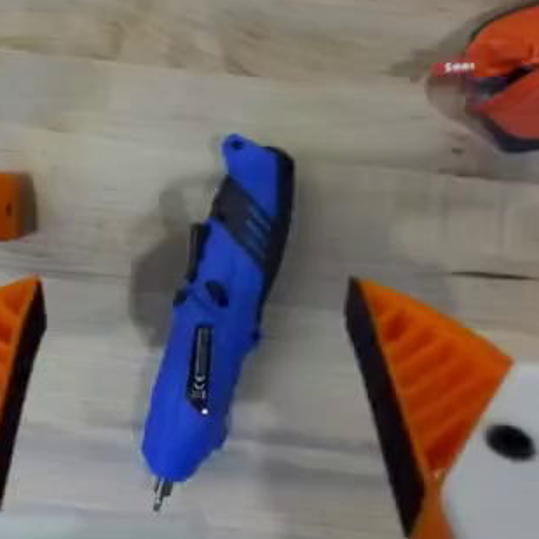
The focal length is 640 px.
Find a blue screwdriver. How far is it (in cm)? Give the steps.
Position in the image: (239, 241)
Opposite edges: (175, 482), (261, 146)
Span in pixels = sqrt((261 - 175)**2 + (482 - 146)**2) = 347 px
Real span ~ 19.8 cm
Distance = focal length * real span / span in pixels = 640 * 19.8 / 347 = 36.5 cm
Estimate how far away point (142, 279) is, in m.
0.397
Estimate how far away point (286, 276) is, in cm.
39.4
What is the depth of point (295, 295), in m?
0.395
